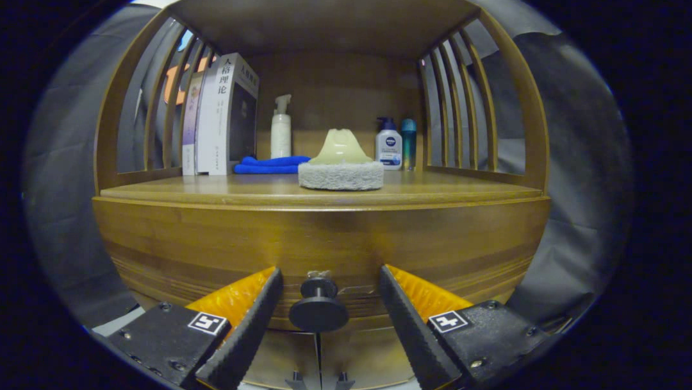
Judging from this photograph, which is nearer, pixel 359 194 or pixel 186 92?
pixel 359 194

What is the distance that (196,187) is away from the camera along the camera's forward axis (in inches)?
6.02

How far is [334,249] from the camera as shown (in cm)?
13.5

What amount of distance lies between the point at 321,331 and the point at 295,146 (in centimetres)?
43.4

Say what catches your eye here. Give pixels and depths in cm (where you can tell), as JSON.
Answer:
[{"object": "white pump bottle", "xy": [280, 129], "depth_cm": 39.9}, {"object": "drawer", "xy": [325, 241], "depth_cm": 13.3}, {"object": "blue cloth", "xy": [270, 165], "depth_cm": 31.9}, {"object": "countertop", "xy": [440, 188]}, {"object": "pale handle", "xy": [340, 149], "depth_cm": 15.9}, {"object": "wooden cabinet", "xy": [171, 244], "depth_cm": 12.0}]

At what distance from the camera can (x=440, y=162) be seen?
432 millimetres

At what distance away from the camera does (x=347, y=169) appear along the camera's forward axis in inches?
5.99

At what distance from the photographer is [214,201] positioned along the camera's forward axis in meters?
0.123

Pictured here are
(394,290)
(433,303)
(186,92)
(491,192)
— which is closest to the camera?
(433,303)

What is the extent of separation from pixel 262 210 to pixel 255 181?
0.356ft

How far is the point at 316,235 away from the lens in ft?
0.431

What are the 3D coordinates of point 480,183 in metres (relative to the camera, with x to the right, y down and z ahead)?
(0.180, -0.016, 0.230)

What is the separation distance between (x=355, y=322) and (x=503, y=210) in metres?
0.176

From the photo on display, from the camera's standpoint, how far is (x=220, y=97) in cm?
26.6

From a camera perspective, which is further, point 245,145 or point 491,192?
point 245,145

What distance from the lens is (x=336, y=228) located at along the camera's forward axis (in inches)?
5.20

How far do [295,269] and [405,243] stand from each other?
8.1 cm

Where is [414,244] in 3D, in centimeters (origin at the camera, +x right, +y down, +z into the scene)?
(5.0, 4.1, 14.1)
